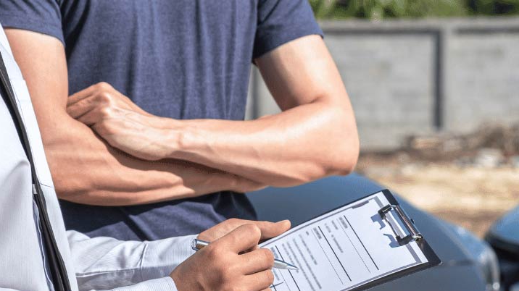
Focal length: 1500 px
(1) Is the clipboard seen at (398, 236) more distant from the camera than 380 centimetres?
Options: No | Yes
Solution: No
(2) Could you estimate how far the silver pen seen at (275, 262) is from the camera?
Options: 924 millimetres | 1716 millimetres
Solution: 1716 millimetres
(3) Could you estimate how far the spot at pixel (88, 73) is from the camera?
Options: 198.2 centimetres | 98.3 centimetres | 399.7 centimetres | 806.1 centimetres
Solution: 198.2 centimetres
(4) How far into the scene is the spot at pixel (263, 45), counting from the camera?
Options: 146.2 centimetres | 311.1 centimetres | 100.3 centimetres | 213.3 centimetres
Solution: 213.3 centimetres
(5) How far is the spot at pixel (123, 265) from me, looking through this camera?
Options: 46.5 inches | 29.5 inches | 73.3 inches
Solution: 73.3 inches
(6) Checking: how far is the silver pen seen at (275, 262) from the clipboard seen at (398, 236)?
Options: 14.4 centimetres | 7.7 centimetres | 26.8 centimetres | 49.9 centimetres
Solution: 14.4 centimetres
